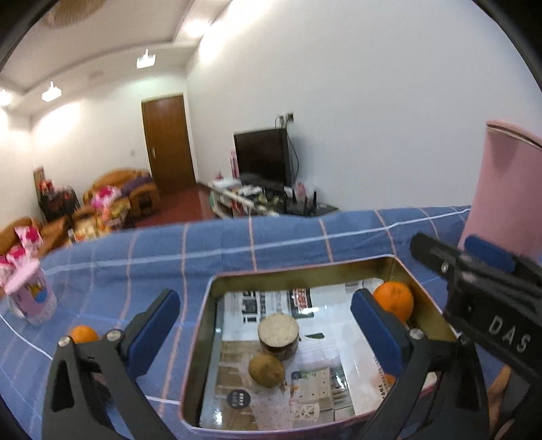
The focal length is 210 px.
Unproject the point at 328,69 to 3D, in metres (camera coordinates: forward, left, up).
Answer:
(0.948, -0.391, 0.999)

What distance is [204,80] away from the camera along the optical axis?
2494 millimetres

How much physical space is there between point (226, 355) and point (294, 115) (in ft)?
5.105

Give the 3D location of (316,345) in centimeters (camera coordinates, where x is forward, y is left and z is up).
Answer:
(16.4, -4.7, -10.3)

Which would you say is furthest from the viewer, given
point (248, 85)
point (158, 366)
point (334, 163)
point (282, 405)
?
point (248, 85)

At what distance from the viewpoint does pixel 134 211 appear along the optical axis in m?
2.654

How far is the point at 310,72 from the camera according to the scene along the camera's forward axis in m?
1.067

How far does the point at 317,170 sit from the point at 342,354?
136.0 cm

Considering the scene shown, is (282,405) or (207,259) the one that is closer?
(282,405)

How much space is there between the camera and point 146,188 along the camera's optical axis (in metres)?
2.707

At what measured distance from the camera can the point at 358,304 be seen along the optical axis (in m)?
0.098

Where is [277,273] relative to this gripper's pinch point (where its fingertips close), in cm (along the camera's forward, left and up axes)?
(7.2, -1.3, -0.7)

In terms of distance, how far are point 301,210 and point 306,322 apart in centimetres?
107.1

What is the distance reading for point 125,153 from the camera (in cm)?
311.2

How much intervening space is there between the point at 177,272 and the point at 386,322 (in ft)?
0.758

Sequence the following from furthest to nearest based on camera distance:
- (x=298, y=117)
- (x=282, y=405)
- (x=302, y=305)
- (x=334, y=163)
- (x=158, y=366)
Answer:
1. (x=298, y=117)
2. (x=334, y=163)
3. (x=302, y=305)
4. (x=158, y=366)
5. (x=282, y=405)

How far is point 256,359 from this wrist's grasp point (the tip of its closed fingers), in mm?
63

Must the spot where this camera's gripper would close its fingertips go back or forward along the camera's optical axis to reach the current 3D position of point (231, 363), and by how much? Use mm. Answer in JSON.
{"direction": "forward", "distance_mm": 25}

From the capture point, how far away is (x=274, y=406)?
0.115 metres

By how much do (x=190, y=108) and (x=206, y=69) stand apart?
1.225 metres

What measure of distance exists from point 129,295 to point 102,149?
421.0cm

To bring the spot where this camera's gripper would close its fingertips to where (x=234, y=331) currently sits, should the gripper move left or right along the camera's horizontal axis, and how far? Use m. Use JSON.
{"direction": "left", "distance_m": 0.030}

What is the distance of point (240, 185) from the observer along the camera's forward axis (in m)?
1.964

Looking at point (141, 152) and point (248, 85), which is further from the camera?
point (141, 152)

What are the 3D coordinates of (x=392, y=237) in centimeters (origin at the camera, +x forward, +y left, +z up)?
(23.5, -16.7, -0.8)

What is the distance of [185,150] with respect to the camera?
3.812 m

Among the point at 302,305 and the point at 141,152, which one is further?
the point at 141,152
